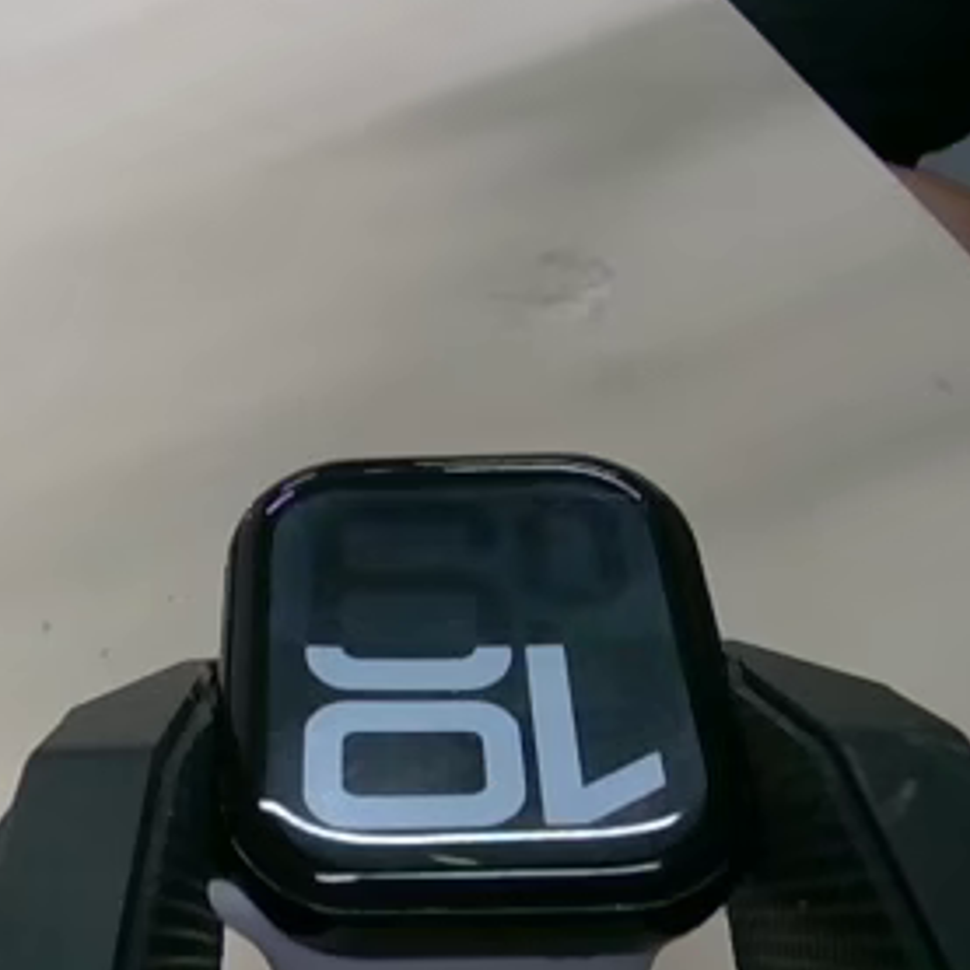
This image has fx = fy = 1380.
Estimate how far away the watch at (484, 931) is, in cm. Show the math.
True span ≈ 2.7 cm
Edge pixels: (236, 931), (684, 931)
Apparent span = 684 − 236 = 448 px
Distance = focal length × true span ÷ apparent span = 1380 × 2.7 ÷ 448 = 8.3 cm
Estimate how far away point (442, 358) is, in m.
0.306
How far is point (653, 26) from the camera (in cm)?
39.9
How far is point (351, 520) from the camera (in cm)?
10.1
